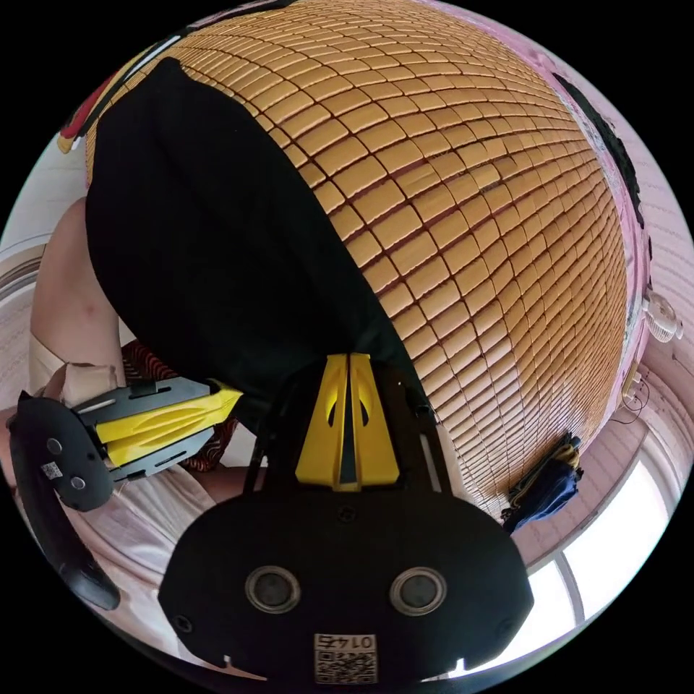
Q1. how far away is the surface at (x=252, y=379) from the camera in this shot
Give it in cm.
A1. About 22.0 cm.

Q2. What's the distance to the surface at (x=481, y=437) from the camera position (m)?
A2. About 0.318 m.

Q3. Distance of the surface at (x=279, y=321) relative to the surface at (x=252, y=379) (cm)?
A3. About 7.8 cm.

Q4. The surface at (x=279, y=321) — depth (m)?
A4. About 0.199 m.

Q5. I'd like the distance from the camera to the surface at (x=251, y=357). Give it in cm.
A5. About 21.0 cm.

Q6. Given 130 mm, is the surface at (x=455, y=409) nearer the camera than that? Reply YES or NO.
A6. NO.

